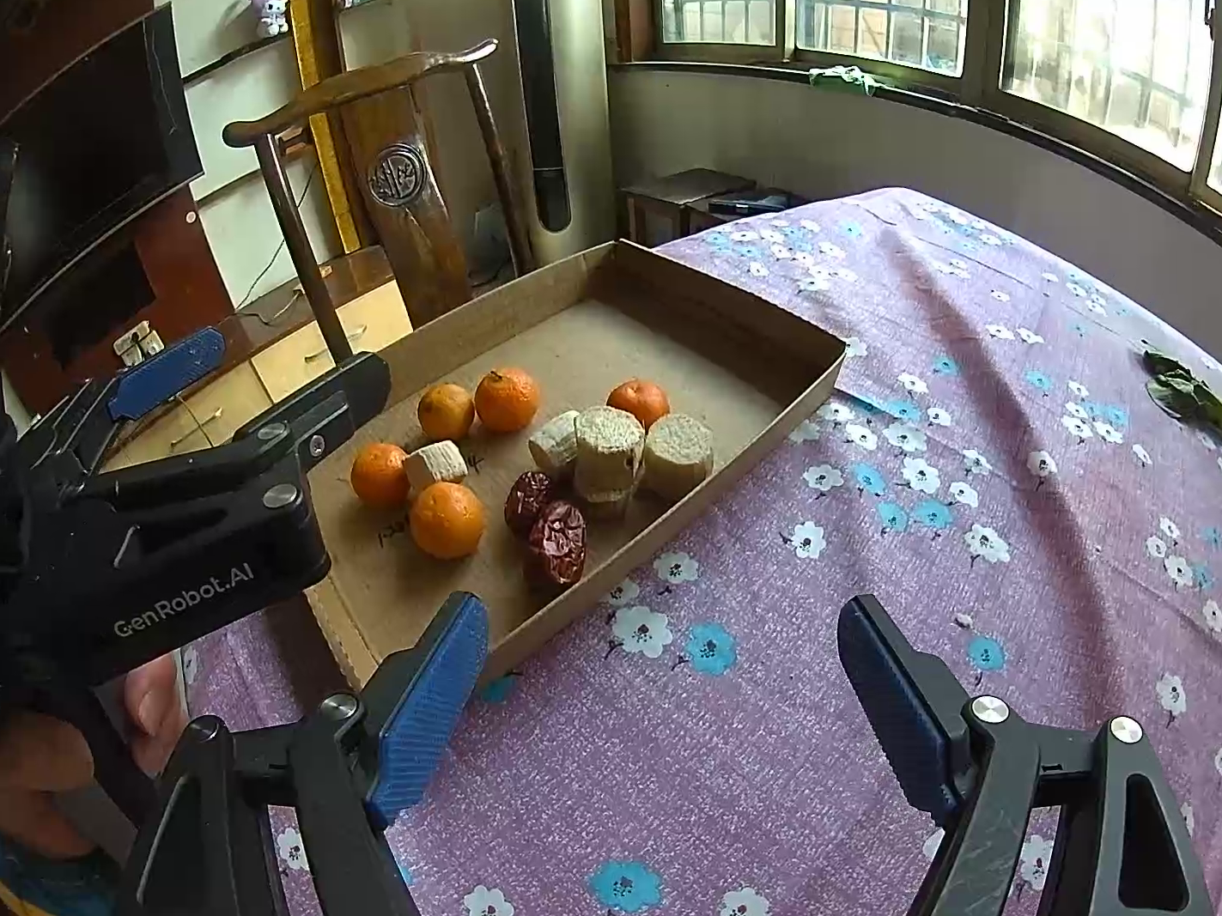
how far between the box @ column 609, row 314 and the purple floral cloth @ column 676, row 795
[inches] A rough figure will do. Answer in a sentence.
The actual distance between the box @ column 609, row 314 and the purple floral cloth @ column 676, row 795 is close to 12 inches.
In the real world, how wide is the wrinkled red date @ column 556, row 539, in inches? A rough figure will do. Answer in a sentence.
From the image, the width of the wrinkled red date @ column 556, row 539 is estimated at 1 inch.
Tell me which of the purple floral cloth @ column 676, row 795 and the box @ column 609, row 314 is more distant from the lens. Answer in a sentence.
For the purple floral cloth @ column 676, row 795 versus the box @ column 609, row 314, the deeper object is the box.
What's the z-distance of the wrinkled red date @ column 556, row 539 from the camera, in inches? A rough figure will do. Answer in a sentence.
Seen from the camera, the wrinkled red date @ column 556, row 539 lies at a depth of 9 inches.
I want to know how far the tangerine @ column 446, row 520 is from the camera. [inches] A rough figure will do. Answer in a sentence.
The tangerine @ column 446, row 520 lies at roughly 9 inches from the camera.
